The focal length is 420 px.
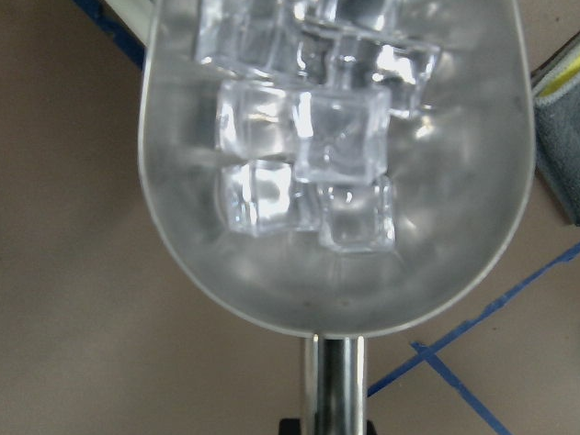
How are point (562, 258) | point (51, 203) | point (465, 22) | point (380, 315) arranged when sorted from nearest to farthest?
point (380, 315)
point (465, 22)
point (51, 203)
point (562, 258)

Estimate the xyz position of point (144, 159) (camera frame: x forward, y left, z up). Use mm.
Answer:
(103, 35, 14)

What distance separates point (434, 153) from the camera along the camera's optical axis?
11.6 cm

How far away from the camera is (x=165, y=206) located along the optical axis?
4.00 inches

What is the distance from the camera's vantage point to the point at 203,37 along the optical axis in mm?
109

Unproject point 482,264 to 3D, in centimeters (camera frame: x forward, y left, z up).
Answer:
(10.2, -4.6, -1.1)

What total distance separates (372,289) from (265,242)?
2.9 centimetres

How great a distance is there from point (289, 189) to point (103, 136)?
19.1cm

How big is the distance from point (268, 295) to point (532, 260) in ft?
1.005

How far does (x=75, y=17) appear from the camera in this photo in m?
0.232

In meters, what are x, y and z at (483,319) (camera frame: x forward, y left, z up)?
(0.353, -0.160, -0.085)

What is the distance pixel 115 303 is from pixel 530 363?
0.356 meters

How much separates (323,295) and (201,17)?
2.99 inches

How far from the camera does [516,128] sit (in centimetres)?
11.4

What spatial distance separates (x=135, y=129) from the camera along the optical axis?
0.260 meters

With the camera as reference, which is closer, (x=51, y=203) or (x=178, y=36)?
(x=178, y=36)

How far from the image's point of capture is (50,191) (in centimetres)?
26.9

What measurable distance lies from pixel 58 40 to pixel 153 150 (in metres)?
0.181

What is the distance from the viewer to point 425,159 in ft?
0.382

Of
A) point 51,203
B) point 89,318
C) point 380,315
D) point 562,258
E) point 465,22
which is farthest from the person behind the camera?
point 562,258

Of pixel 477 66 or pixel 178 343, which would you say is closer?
pixel 477 66

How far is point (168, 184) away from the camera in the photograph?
10.5 centimetres

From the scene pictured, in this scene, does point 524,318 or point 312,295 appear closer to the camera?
point 312,295
